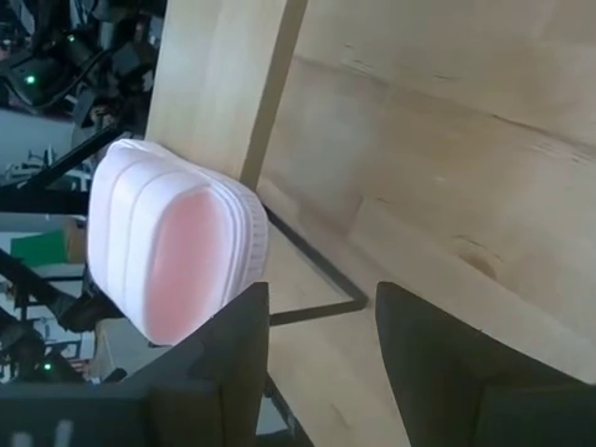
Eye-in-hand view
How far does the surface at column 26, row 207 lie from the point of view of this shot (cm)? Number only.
65.3

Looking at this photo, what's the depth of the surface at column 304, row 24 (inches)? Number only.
16.9

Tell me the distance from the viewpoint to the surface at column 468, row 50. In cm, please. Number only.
27.4

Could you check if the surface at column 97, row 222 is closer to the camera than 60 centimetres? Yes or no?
Yes.

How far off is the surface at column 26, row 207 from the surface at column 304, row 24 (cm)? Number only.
54.3

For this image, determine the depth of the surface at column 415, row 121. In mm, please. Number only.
308

